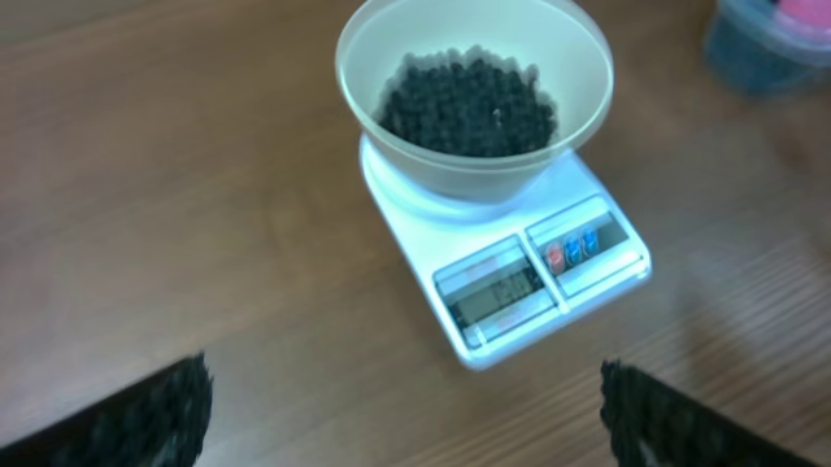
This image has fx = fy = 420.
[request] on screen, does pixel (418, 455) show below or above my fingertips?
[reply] Pixel (418, 455) appears below the fingertips in the picture.
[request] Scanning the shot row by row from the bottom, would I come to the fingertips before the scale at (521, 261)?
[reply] Yes.
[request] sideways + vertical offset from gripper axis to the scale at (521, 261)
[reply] Go 6.9 cm to the right and 6.8 cm down.
